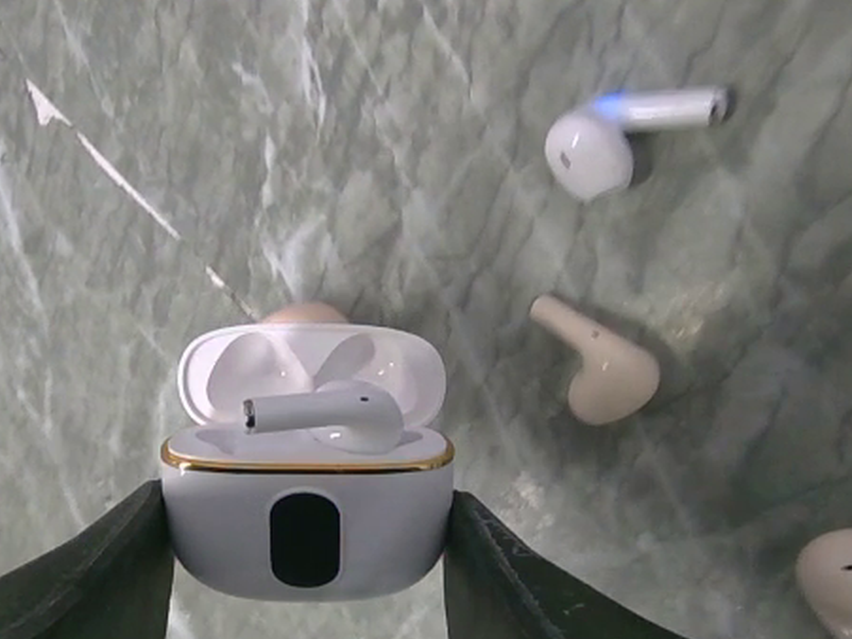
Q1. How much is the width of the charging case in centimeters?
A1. 5.1 centimeters

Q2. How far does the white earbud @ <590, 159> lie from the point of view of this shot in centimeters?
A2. 14.0 centimeters

